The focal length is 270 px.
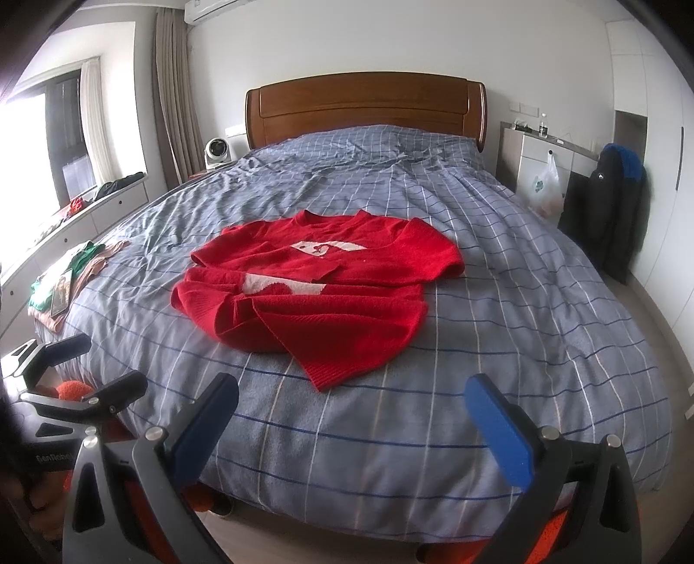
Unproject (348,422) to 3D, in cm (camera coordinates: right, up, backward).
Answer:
(-0.1, -10.7, -21.1)

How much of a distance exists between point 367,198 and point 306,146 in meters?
1.054

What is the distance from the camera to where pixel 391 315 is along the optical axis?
265 millimetres

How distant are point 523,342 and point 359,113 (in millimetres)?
1832

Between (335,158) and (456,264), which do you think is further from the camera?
(335,158)

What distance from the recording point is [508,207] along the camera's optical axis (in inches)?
21.99

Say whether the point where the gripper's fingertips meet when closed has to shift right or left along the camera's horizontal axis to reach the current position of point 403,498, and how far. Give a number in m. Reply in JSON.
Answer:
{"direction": "right", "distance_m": 0.041}

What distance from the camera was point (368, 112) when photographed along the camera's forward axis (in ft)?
4.979

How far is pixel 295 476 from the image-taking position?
18.9cm

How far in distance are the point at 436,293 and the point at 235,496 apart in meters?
0.340

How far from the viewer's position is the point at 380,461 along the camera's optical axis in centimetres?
18.6

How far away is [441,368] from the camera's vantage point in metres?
0.248

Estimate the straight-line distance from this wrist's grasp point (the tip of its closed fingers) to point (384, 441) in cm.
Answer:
11.1

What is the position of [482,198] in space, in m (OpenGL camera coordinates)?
(0.366, 0.273, -0.644)

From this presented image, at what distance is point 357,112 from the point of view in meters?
1.532

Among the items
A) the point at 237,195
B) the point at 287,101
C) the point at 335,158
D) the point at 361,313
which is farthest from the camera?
the point at 287,101

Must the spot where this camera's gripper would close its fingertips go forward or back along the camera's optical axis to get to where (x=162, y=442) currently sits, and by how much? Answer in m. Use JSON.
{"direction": "back", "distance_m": 0.069}

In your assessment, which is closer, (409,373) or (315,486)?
(315,486)

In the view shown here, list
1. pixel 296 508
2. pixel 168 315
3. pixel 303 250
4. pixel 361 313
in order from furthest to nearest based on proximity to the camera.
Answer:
pixel 303 250
pixel 168 315
pixel 361 313
pixel 296 508

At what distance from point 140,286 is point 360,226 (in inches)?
17.67

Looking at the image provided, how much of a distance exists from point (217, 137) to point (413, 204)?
7.646ft

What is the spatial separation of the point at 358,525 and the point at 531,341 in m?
0.281

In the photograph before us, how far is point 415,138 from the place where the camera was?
135.1 cm

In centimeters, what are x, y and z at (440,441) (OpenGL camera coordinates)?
(7.6, -12.3, -19.5)

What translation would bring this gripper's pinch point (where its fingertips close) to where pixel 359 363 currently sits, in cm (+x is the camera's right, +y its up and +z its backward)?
(0.7, -2.4, -10.7)

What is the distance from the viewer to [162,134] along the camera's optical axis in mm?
1633
